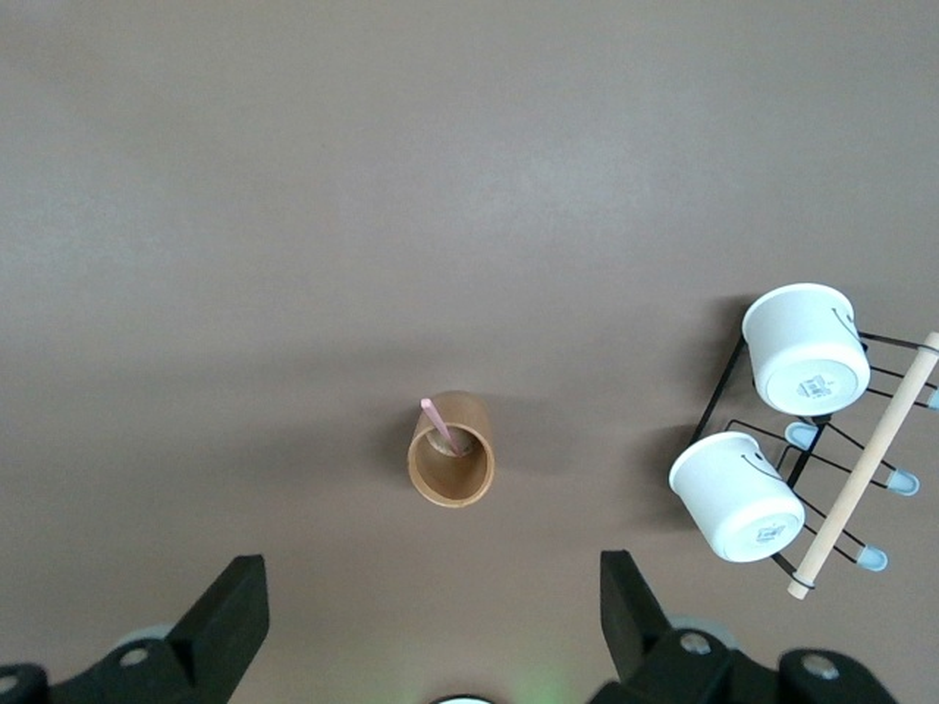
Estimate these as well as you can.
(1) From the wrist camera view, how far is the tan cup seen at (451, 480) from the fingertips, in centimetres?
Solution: 40.0 cm
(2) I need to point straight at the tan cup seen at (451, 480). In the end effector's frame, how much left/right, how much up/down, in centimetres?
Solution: left by 0.7 cm; down by 10.9 cm
